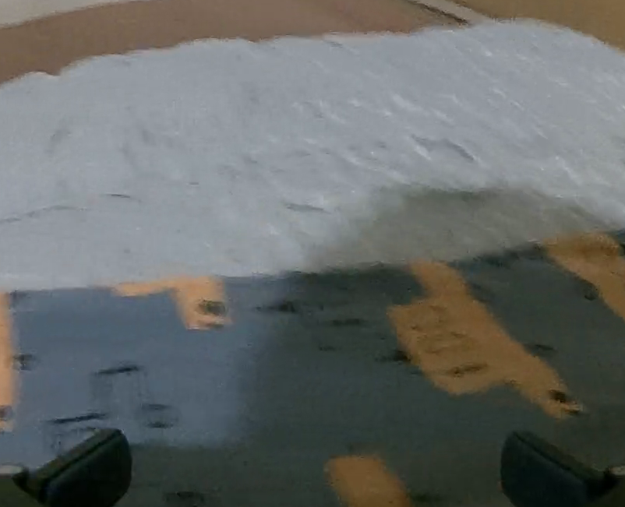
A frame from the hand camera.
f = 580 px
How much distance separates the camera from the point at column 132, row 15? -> 105.3 centimeters
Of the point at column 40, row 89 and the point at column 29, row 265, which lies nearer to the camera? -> the point at column 29, row 265
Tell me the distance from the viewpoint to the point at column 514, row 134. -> 42.6 centimeters
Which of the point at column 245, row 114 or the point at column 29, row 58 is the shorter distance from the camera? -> the point at column 245, row 114
